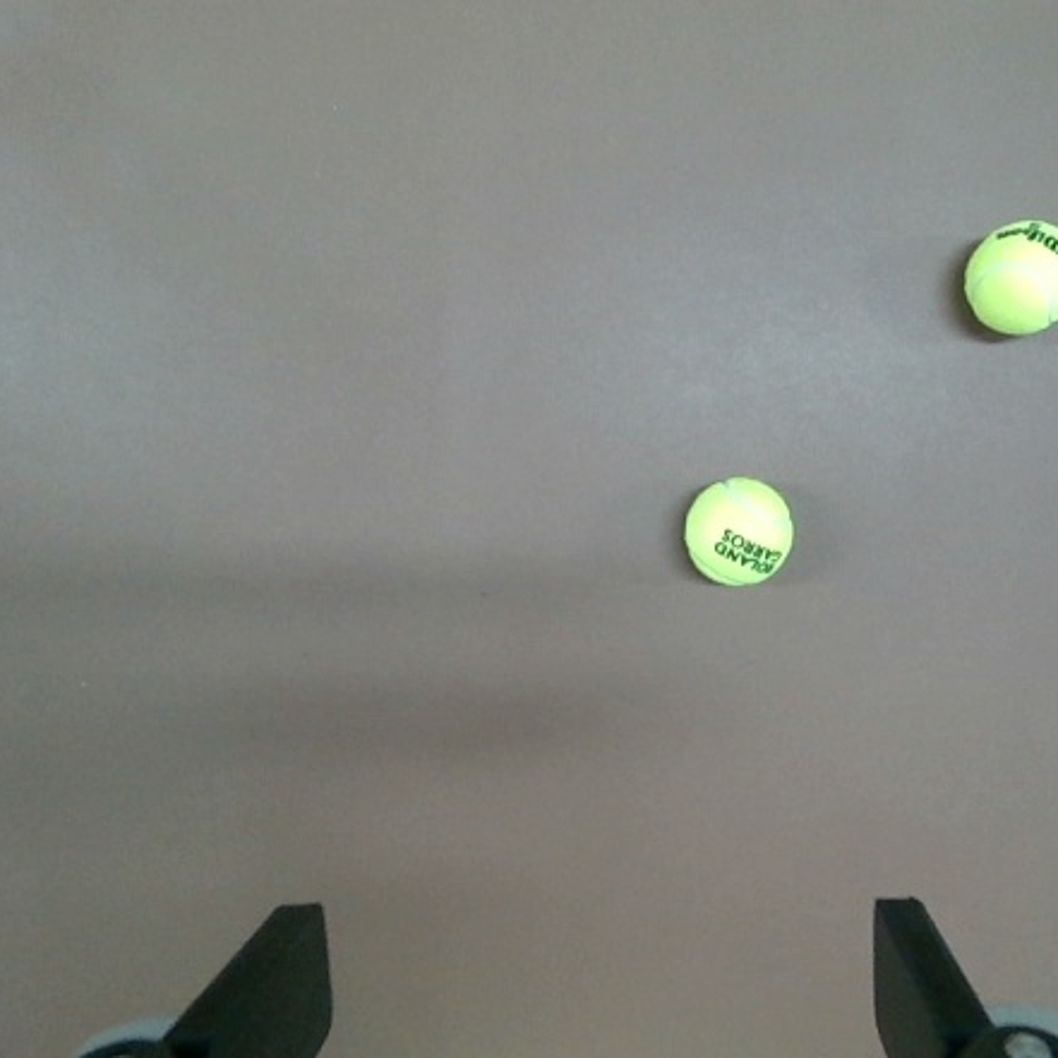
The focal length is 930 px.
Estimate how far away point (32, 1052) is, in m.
0.680
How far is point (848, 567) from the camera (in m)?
0.633
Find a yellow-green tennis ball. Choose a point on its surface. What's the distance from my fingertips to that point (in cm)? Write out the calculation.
Where the fingertips would meet: pixel (602, 917), depth ≈ 16.4 cm
Yellow-green tennis ball: pixel (1028, 265), depth ≈ 56.1 cm
Forward = object depth - fingertip depth = 56.1 - 16.4 = 39.7 cm
Right of the fingertips ≈ 23.2 cm
Down from the fingertips ≈ -25.1 cm
Straight-line distance = √(forward² + right² + down²) = √(39.7² + 23.2² + (-25.1)²) = 52.4 cm
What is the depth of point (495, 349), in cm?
60.9
